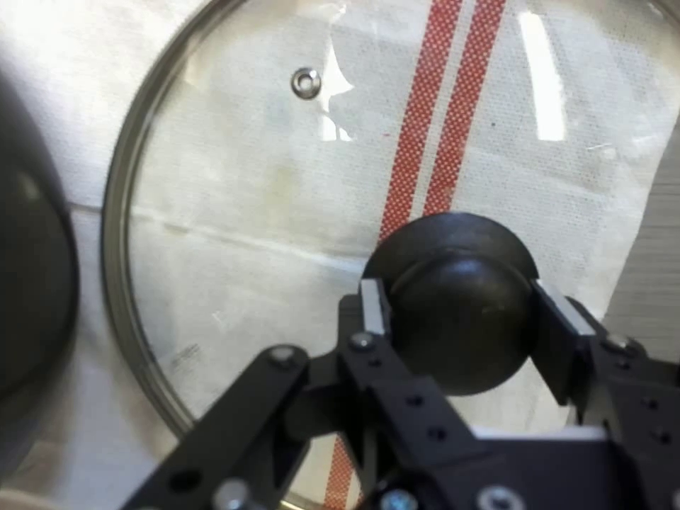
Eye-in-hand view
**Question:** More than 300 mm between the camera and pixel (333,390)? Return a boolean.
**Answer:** False

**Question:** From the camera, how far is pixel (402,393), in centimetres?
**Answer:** 9.8 cm.

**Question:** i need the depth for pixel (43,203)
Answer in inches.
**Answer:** 7.5 in.

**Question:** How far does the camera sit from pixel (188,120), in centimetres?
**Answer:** 19.9 cm.

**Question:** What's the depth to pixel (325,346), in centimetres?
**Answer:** 22.2 cm.

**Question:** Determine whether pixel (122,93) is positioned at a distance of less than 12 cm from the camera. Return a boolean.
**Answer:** False

